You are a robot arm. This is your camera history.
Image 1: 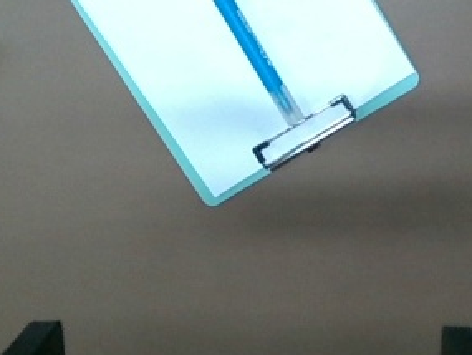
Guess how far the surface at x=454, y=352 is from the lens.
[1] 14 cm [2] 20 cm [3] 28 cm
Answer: 1
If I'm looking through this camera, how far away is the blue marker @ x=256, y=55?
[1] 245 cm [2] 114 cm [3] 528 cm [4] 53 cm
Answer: 4
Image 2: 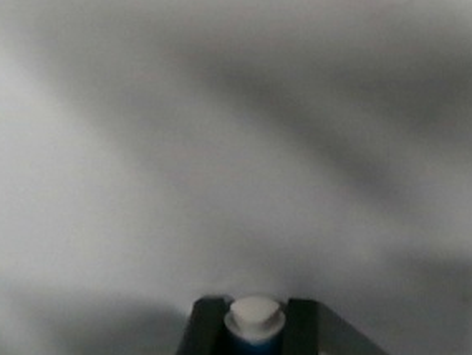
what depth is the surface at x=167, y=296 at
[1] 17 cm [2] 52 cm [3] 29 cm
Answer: 1
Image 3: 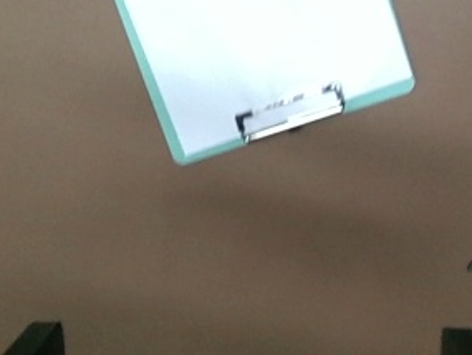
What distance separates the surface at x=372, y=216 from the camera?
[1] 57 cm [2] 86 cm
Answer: 1
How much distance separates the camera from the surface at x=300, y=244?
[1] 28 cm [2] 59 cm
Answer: 2
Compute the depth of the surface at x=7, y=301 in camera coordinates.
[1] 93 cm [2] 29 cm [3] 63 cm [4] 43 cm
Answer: 3
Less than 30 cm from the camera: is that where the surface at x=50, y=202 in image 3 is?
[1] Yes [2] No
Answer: 2
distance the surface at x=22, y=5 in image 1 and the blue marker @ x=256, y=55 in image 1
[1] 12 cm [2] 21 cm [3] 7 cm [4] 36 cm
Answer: 2
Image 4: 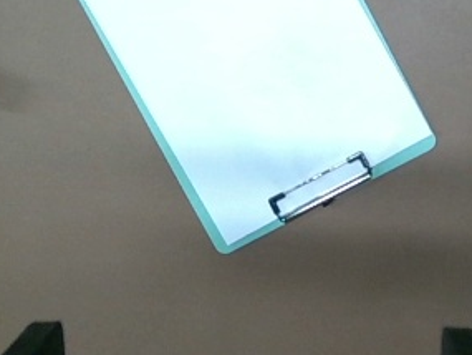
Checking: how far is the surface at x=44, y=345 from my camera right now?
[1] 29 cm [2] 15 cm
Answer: 2
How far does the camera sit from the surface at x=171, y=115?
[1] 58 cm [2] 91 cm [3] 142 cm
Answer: 1
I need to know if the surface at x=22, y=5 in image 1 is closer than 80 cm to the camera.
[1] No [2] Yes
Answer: 2
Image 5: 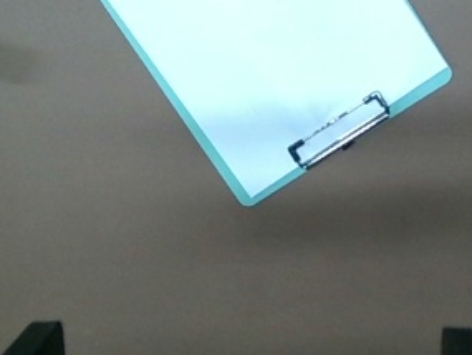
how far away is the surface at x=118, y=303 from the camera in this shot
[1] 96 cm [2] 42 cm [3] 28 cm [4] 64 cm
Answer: 4
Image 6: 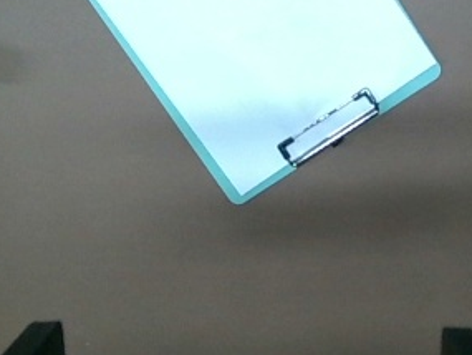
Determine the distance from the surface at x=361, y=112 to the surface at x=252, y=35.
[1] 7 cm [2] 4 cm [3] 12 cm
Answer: 3
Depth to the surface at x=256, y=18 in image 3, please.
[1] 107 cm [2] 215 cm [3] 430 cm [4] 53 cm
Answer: 4
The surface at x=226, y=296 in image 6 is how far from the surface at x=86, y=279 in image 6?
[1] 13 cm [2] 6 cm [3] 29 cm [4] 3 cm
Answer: 1
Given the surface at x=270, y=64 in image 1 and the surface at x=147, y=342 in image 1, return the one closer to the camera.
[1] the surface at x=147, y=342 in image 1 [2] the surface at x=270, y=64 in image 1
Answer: 2
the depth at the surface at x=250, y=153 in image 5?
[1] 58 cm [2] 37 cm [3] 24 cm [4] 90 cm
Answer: 1
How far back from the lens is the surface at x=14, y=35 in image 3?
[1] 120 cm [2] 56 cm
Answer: 2
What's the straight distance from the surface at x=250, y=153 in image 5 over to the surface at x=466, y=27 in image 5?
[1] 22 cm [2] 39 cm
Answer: 1
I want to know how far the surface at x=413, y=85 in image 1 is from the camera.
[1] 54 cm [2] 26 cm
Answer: 1
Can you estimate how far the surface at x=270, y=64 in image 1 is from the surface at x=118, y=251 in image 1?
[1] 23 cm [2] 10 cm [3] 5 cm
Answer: 1
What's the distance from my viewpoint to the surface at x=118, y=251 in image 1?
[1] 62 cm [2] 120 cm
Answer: 1
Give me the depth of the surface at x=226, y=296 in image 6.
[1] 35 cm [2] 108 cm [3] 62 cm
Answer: 3
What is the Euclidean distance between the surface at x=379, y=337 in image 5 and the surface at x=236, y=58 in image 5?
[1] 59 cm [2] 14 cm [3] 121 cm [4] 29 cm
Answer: 4
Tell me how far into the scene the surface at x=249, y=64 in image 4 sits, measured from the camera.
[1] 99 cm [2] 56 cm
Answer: 2
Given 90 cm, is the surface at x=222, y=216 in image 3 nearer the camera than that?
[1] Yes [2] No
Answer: 1
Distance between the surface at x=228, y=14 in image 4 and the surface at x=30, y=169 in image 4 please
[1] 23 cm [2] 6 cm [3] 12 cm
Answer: 1
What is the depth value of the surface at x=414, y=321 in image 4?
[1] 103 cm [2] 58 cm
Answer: 2
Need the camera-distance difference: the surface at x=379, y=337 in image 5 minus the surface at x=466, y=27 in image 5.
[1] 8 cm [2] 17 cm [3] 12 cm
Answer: 1
